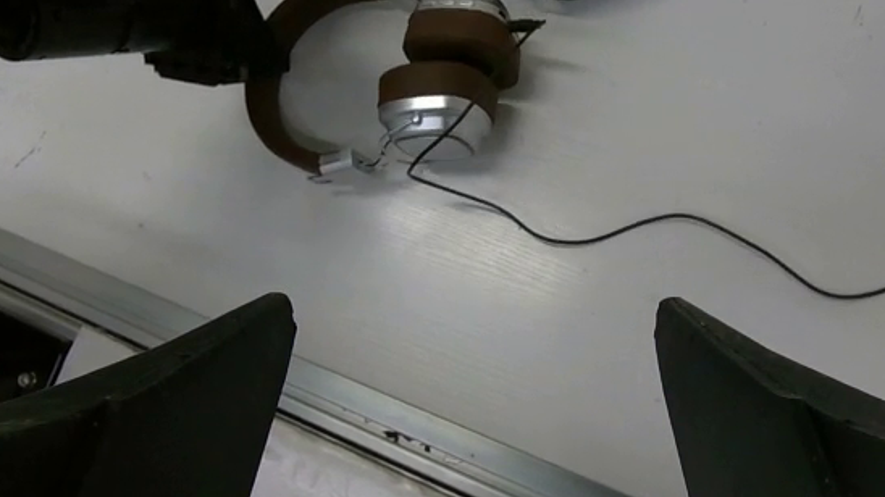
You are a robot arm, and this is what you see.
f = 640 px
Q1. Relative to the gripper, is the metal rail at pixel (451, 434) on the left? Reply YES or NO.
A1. YES.

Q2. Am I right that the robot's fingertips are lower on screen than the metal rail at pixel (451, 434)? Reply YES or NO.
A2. NO.

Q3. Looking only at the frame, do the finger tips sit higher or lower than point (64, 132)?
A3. In the frame, the finger tips appear lower than point (64, 132).

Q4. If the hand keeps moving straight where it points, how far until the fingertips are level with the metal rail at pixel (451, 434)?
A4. The metal rail at pixel (451, 434): 0.083 m.

